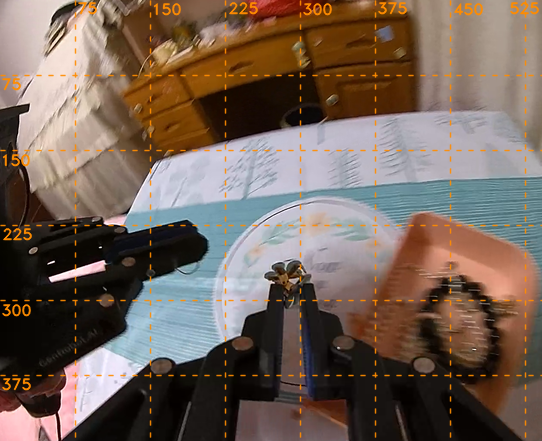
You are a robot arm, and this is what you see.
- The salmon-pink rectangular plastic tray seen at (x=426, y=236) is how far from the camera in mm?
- 210mm.
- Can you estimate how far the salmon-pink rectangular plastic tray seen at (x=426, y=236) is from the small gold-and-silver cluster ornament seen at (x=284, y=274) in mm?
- 154mm.
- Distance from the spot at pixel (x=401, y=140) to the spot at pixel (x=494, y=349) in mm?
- 277mm.
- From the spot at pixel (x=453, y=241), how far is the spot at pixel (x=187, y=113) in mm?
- 1084mm.
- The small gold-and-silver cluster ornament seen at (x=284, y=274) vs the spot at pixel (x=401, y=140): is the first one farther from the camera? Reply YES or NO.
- NO.
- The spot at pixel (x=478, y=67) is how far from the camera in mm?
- 343mm.
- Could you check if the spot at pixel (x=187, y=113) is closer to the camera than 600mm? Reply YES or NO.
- NO.
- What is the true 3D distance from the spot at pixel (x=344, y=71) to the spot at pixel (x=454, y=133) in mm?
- 608mm.
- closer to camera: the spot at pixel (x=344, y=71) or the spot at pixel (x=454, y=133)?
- The spot at pixel (x=454, y=133).
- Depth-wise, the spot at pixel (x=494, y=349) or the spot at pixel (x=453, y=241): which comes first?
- The spot at pixel (x=494, y=349).
